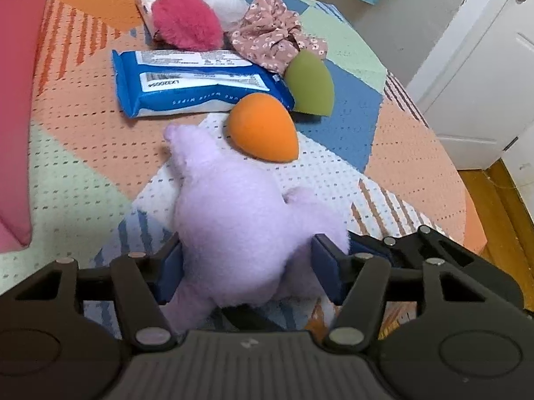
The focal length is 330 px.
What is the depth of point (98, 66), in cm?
24.2
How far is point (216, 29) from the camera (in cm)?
25.3
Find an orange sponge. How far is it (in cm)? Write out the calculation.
Pixel: (264, 128)
Opposite edges: (225, 128), (295, 128)
Span in pixels = 295 - 225 = 70 px
Physical span ≈ 4.7 cm
Distance from the camera = focal length × physical span / span in pixels = 330 × 4.7 / 70 = 22.2 cm
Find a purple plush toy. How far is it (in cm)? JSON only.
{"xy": [240, 218], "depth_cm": 14.0}
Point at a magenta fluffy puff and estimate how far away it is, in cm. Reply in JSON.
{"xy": [187, 20], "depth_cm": 23.5}
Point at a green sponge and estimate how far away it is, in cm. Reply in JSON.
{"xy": [308, 81], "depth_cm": 24.2}
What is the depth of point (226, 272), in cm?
13.4
